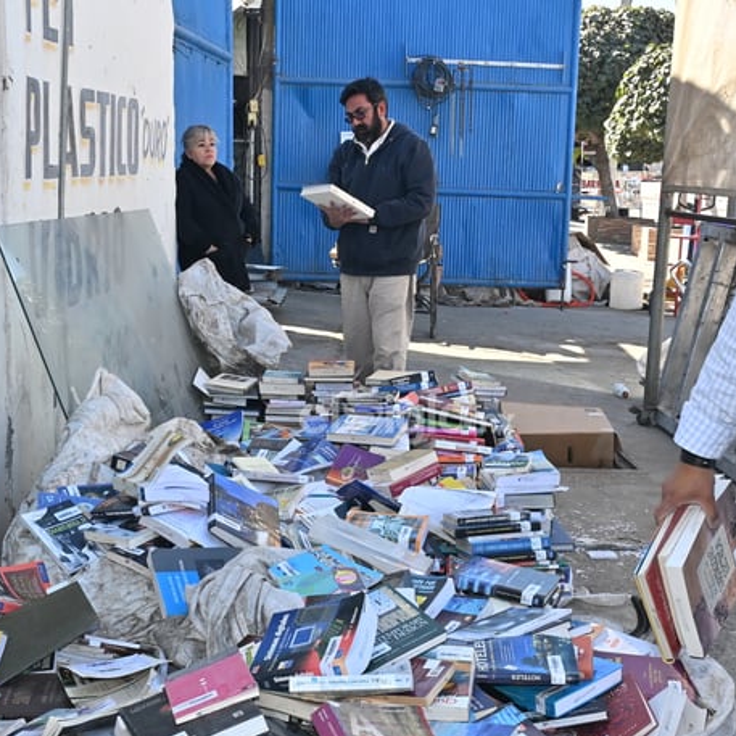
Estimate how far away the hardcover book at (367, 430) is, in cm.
509.0
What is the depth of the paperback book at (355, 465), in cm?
471.9
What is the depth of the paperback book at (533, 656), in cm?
294.5
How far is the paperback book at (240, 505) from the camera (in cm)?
357.6
